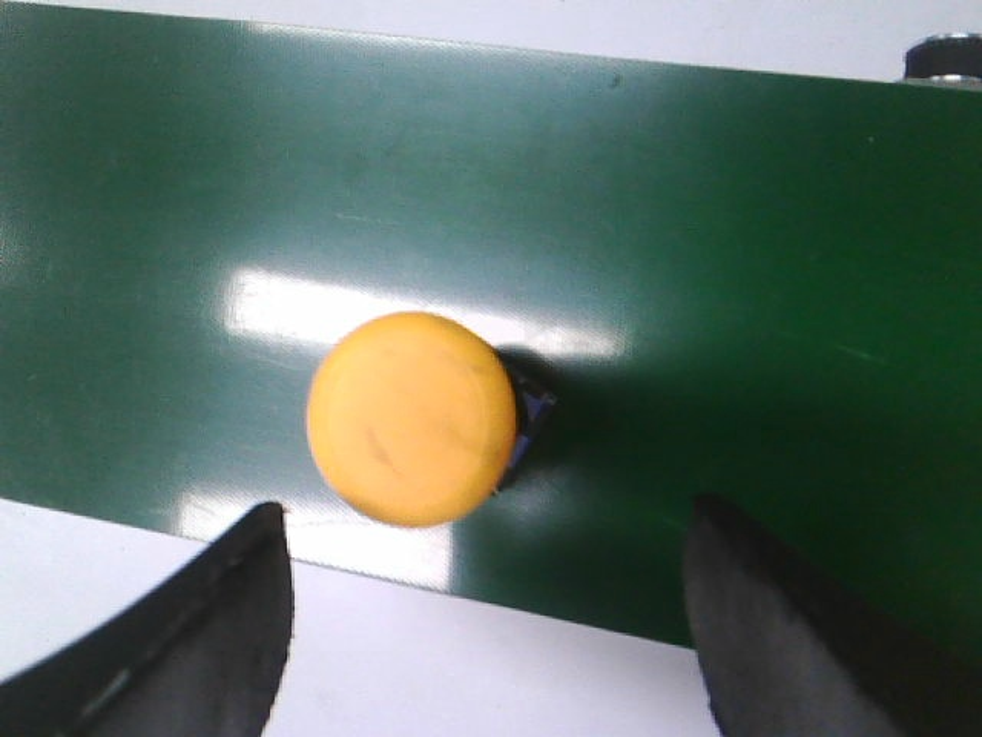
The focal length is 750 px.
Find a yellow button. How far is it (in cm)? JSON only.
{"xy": [410, 406], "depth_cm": 12.7}
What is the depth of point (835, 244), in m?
0.193
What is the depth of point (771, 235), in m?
0.196
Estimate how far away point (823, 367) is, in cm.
19.3
